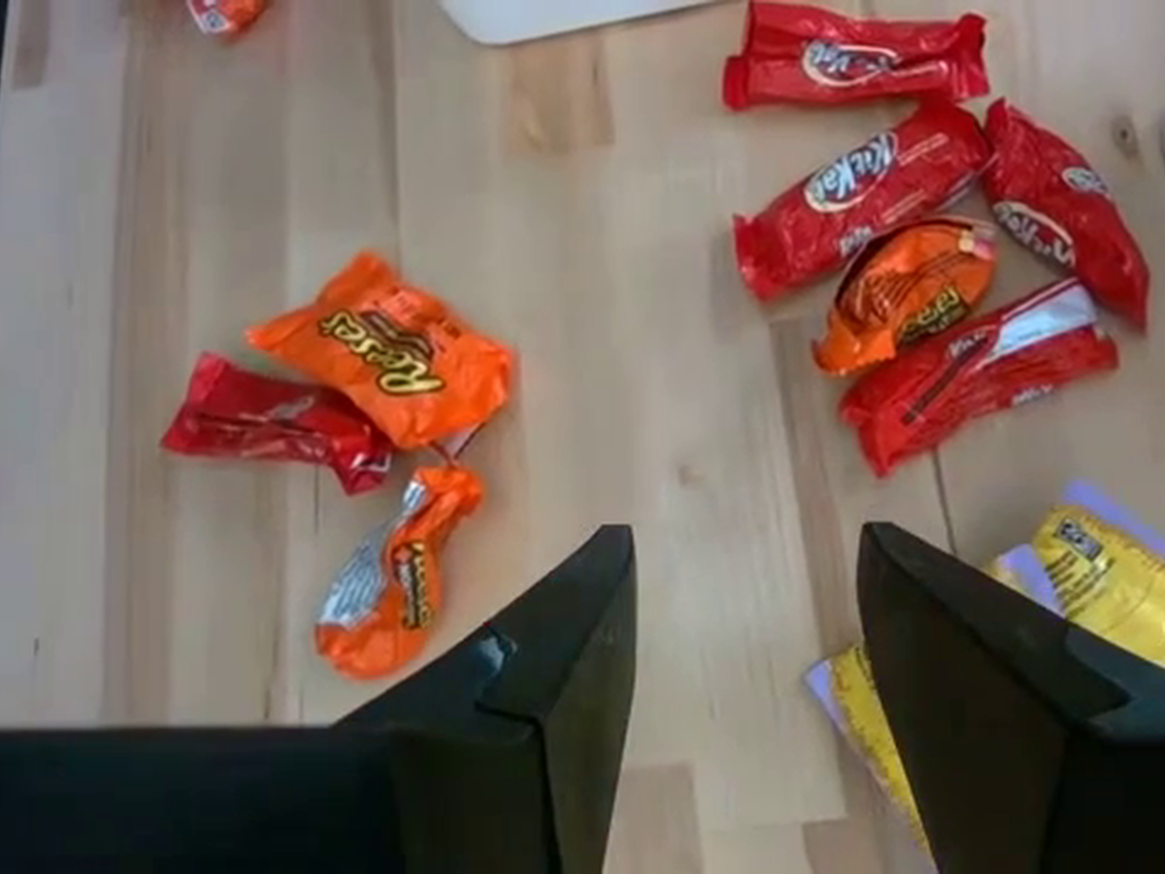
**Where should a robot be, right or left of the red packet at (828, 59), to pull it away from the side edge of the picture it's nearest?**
left

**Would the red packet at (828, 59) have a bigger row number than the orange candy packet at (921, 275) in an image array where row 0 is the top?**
no

